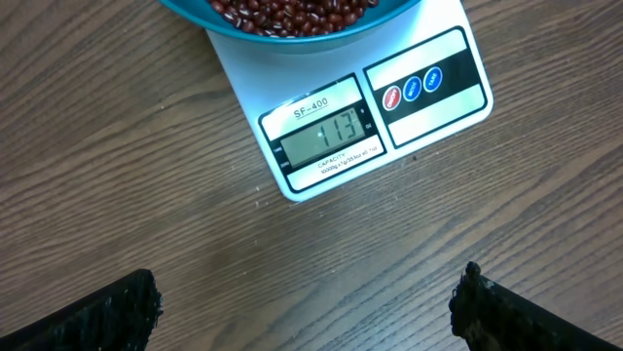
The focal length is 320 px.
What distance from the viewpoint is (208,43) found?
0.219 metres

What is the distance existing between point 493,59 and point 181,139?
0.741 feet

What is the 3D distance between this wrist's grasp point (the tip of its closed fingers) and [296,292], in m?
0.143

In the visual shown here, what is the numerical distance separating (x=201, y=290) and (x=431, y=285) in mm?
167

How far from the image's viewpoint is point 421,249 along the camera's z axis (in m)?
0.227

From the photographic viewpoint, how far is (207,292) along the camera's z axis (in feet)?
0.749

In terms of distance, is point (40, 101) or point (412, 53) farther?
point (40, 101)

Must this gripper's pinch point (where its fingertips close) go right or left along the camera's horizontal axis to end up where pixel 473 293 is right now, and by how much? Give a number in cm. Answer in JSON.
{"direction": "right", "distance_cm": 4.8}

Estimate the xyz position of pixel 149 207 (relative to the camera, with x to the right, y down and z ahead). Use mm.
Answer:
(-117, 22, 225)

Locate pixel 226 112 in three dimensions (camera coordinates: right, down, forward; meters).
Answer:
(-0.061, -0.045, 0.222)

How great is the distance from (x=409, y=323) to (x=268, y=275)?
109 mm

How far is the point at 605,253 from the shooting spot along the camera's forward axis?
227mm

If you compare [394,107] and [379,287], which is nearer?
[394,107]

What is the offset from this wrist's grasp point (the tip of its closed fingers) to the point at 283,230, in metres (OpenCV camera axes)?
(-0.020, 0.005, 0.131)

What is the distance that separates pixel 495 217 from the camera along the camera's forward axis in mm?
226

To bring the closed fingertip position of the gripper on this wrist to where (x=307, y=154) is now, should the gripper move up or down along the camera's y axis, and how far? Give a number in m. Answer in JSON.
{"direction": "up", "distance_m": 0.048}

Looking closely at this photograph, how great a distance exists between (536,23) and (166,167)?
0.914ft

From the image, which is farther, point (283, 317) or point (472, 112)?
point (283, 317)

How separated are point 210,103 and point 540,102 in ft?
0.764

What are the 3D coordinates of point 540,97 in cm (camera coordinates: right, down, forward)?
(16.1, -5.5, 22.1)

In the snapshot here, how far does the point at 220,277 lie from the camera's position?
22.8 centimetres

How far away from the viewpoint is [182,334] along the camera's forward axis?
230 millimetres

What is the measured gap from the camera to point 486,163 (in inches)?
8.81

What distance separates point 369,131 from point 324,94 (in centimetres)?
3.7

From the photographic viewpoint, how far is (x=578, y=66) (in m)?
0.220
